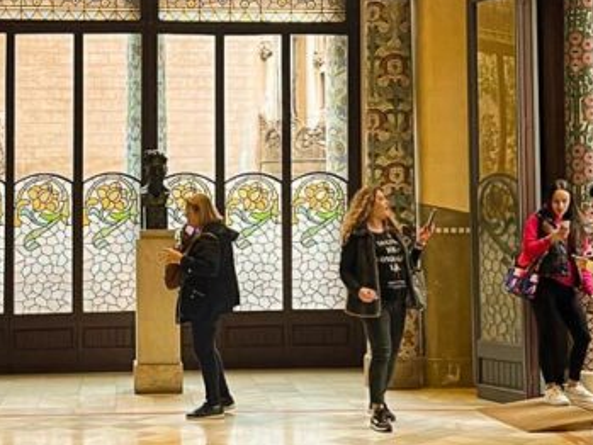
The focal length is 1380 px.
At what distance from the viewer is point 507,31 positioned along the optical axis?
405 inches

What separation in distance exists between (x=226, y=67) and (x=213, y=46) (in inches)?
8.2

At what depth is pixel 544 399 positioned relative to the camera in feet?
32.8

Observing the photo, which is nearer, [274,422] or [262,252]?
[274,422]

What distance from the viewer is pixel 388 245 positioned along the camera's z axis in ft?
28.7

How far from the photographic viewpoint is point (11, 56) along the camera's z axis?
36.8 ft

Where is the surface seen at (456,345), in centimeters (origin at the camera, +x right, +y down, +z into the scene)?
(127, 98, 1130)

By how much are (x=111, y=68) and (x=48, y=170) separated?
1000 millimetres

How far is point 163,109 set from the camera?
11.5 meters

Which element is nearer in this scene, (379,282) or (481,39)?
(379,282)

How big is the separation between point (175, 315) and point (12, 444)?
199cm

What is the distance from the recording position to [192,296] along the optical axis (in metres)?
9.34

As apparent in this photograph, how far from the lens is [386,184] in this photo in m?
11.2

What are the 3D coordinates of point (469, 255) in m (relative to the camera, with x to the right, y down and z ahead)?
(1.37, 0.26, 11.21)

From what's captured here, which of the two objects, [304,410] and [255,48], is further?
[255,48]

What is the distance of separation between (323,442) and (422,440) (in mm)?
632

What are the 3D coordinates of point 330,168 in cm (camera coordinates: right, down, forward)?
(28, -45, 1164)

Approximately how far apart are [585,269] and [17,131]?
4.60 meters

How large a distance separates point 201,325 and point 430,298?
100 inches

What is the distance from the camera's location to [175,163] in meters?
11.4

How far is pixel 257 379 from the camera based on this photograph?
11.2m
